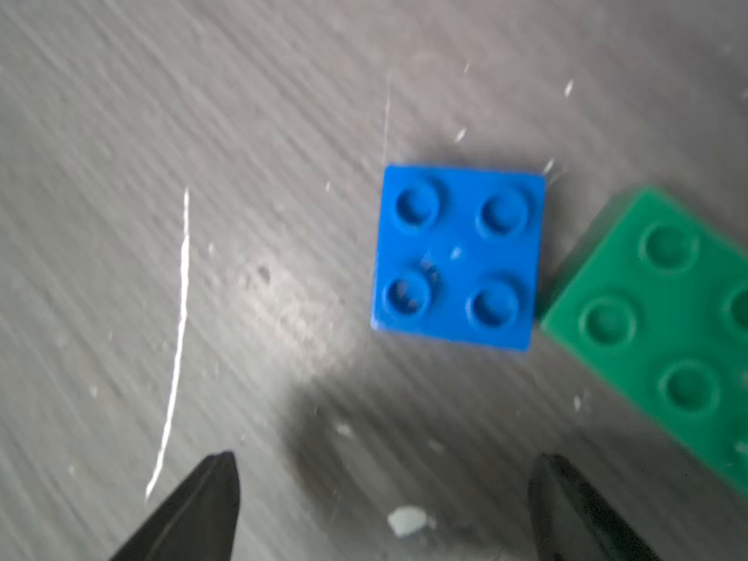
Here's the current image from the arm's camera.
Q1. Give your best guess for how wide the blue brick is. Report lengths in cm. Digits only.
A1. 3.0

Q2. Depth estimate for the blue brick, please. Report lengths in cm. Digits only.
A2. 8.4

